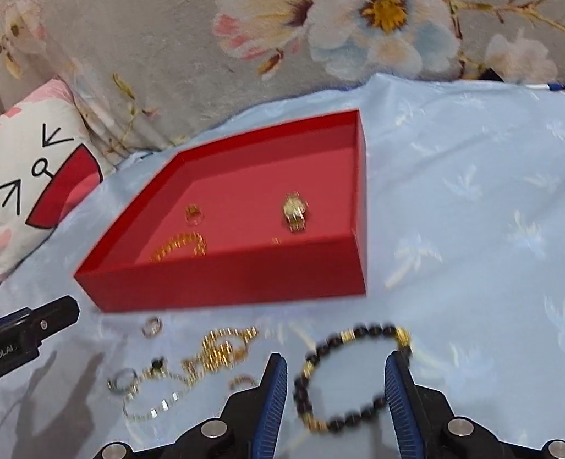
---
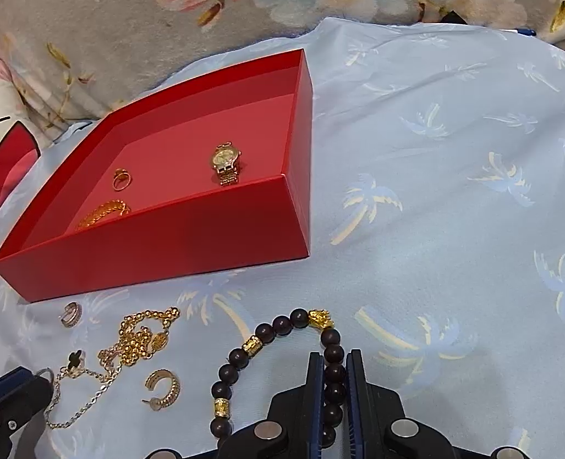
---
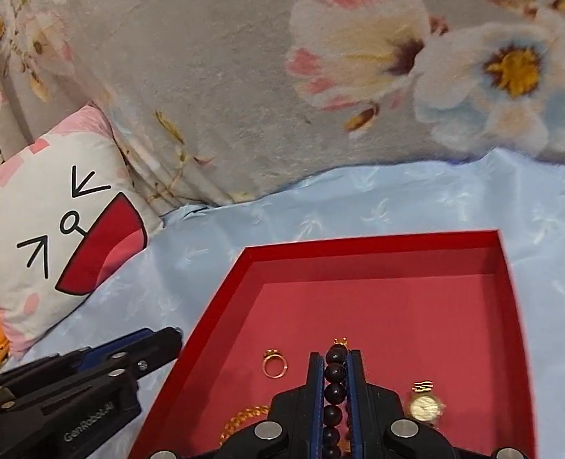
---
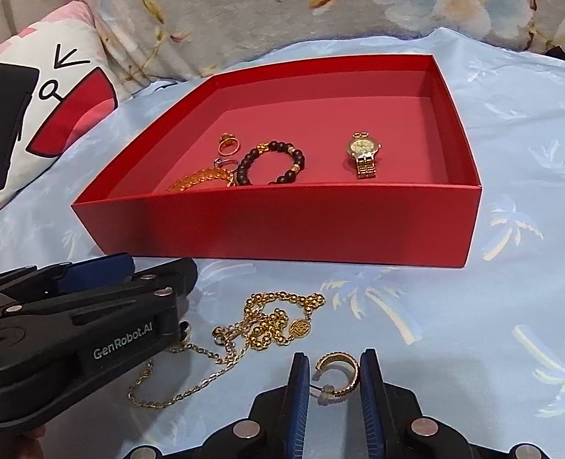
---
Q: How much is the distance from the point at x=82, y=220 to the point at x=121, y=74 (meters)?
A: 0.560 metres
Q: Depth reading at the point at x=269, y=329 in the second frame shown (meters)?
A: 0.140 metres
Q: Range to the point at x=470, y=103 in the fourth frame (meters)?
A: 0.284 metres
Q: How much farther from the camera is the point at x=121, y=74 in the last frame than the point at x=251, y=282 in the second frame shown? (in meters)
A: 0.445 metres
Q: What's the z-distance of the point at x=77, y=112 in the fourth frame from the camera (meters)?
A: 0.488 metres
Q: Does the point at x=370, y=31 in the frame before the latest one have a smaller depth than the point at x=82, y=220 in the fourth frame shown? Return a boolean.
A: false
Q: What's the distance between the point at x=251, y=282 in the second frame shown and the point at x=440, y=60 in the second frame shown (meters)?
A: 0.304 metres
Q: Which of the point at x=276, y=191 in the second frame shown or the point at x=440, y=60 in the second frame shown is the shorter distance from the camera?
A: the point at x=276, y=191 in the second frame shown
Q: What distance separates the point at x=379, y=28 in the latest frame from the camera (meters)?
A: 0.434 metres
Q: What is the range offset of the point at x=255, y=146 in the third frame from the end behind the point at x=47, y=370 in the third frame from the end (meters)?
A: 0.110 metres
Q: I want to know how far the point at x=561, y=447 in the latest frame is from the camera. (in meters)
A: 0.074 metres
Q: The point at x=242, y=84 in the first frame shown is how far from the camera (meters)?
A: 0.556 metres
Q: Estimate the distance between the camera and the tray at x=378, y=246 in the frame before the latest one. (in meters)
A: 0.291 metres
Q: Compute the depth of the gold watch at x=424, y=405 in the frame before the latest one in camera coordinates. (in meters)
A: 0.176 metres
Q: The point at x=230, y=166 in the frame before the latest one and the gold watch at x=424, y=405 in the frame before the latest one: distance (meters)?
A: 0.443 metres
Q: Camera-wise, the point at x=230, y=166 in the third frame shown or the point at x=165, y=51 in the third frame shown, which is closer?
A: the point at x=165, y=51 in the third frame shown
